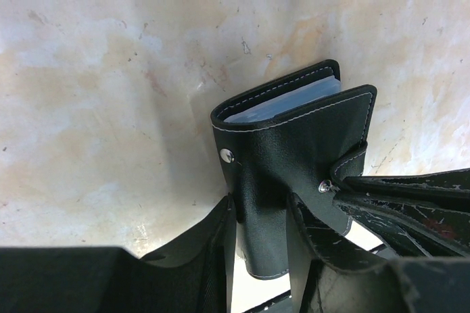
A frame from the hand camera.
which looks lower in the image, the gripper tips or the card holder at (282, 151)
the gripper tips
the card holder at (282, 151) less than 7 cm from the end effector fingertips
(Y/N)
Y
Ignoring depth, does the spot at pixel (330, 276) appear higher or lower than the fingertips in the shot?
lower
